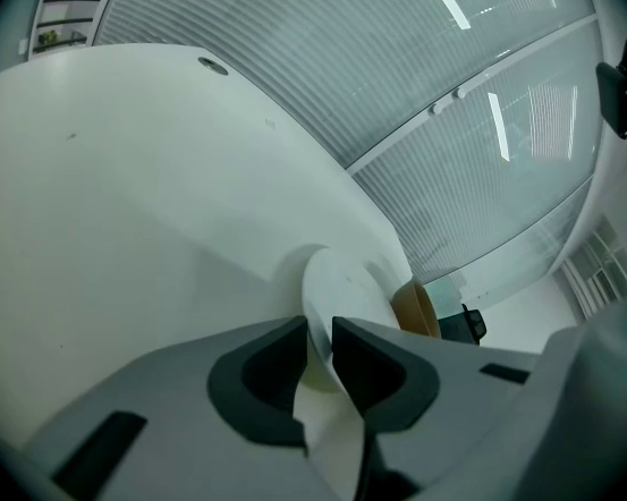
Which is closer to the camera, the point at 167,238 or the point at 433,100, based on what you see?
the point at 167,238

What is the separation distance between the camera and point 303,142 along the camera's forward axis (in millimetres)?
328

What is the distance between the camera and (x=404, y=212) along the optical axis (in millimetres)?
677

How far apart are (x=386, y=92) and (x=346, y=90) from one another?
4.65 inches

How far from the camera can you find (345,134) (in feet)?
1.512

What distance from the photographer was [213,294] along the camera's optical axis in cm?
9.1

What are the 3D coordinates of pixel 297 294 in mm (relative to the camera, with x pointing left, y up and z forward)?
(13, -36, 140)

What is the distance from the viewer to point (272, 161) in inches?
7.96

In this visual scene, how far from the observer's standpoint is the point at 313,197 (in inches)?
9.28

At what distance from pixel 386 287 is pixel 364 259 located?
0.234 feet

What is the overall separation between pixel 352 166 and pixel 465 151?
0.450 m

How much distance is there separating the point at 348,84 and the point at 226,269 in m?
0.555

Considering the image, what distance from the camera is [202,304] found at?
3.29 inches

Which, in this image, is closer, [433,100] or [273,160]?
[273,160]

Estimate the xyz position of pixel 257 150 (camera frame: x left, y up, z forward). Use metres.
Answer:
(0.071, 0.125, 0.189)

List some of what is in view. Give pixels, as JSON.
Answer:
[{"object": "plate", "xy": [349, 290]}]

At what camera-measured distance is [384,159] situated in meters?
0.512

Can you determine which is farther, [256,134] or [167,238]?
[256,134]
